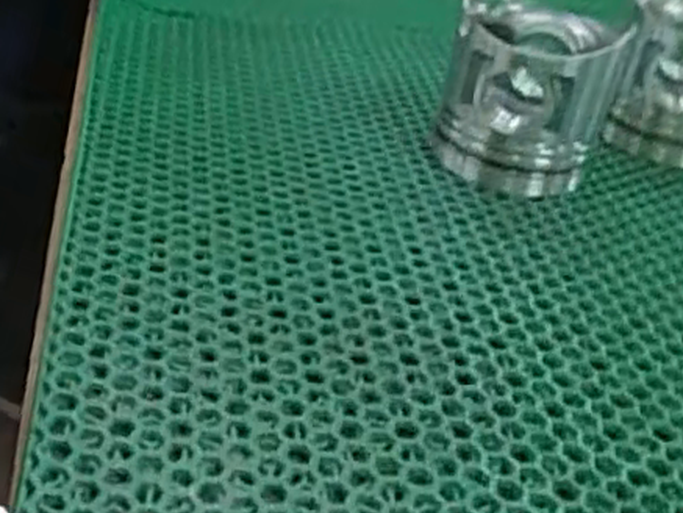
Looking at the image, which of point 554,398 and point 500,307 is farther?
point 500,307

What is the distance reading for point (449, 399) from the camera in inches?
14.18

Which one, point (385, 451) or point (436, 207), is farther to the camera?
point (436, 207)

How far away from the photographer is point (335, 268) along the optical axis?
433mm

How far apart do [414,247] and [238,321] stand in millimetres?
112

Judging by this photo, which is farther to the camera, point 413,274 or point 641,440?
point 413,274

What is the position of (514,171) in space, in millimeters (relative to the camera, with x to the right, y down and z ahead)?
(96, -47, 513)

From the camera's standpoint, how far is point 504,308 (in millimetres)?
422

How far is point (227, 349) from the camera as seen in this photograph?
369 millimetres

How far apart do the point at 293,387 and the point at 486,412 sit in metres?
0.08

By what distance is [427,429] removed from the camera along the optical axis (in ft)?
1.13

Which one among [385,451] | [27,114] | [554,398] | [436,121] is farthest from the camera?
[27,114]

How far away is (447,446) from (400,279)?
109 millimetres

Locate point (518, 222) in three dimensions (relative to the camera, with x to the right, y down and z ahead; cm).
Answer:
(9.4, -1.8, 49.2)

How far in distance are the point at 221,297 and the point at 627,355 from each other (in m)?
0.18

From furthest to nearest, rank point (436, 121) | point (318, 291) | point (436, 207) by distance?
point (436, 121) → point (436, 207) → point (318, 291)

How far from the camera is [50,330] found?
36.2 cm

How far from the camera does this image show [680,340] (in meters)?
0.42

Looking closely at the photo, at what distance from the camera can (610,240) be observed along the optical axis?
49.6 cm

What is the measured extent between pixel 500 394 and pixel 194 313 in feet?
0.43

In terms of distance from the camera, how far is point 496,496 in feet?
1.05

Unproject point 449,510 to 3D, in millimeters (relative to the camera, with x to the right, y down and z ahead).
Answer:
(37, 87, 314)
